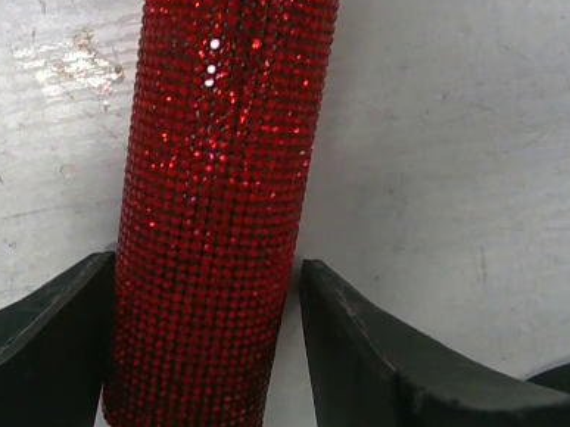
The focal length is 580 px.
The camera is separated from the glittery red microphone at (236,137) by 4.4in.
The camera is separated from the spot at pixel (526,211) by 6.1in.
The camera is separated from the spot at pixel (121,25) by 5.3in.
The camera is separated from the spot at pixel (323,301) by 4.6in.
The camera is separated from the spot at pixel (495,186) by 6.0in.
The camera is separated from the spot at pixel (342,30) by 5.5in.
